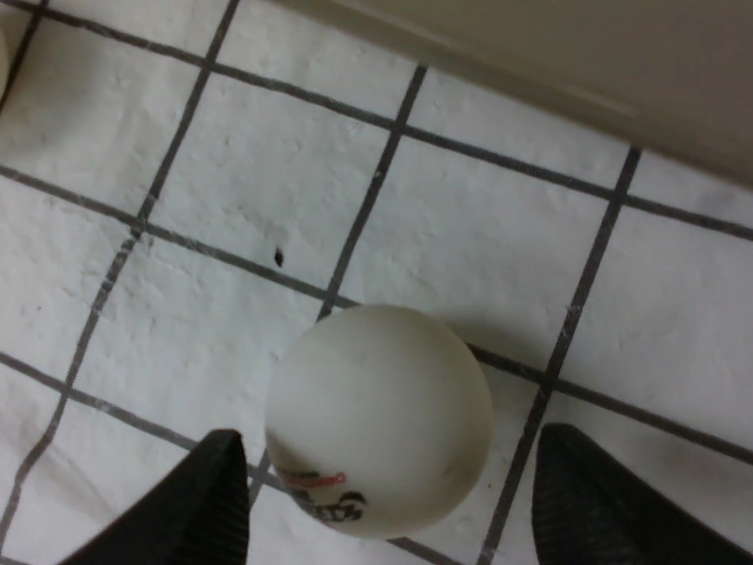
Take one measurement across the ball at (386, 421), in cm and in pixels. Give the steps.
Real span ~ 3.8 cm
Endpoints: (265, 421), (492, 421)
Apparent span = 492 - 265 = 227 px
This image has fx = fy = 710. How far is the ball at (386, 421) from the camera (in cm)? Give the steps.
Distance from the camera = focal length * real span / apparent span = 710 * 3.8 / 227 = 11.9 cm
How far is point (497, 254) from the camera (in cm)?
14.6
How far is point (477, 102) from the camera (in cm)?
15.1
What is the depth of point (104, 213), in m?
0.163
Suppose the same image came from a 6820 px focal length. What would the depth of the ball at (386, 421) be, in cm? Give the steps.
Distance from the camera = focal length * real span / apparent span = 6820 * 3.8 / 227 = 114.2 cm
